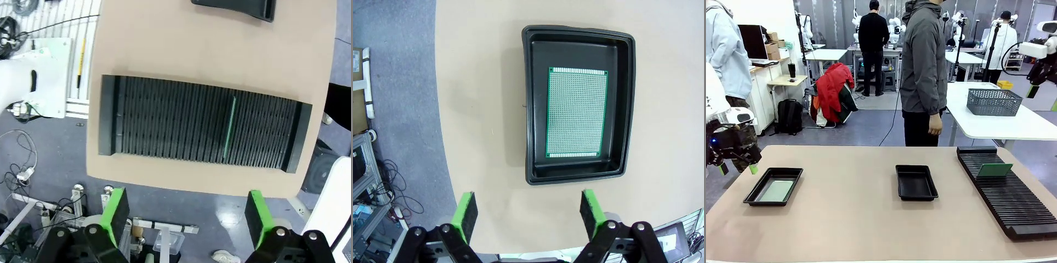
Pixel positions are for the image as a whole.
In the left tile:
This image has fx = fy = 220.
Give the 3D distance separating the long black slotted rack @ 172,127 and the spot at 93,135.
Roughly 19.3 cm.

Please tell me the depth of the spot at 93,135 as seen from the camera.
51.1 cm, roughly.

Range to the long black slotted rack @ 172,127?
48.9 cm.

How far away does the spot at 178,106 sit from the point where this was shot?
About 47.7 cm.

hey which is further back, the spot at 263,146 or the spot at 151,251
That's the spot at 151,251.

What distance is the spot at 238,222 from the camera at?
Depth: 164.6 cm.

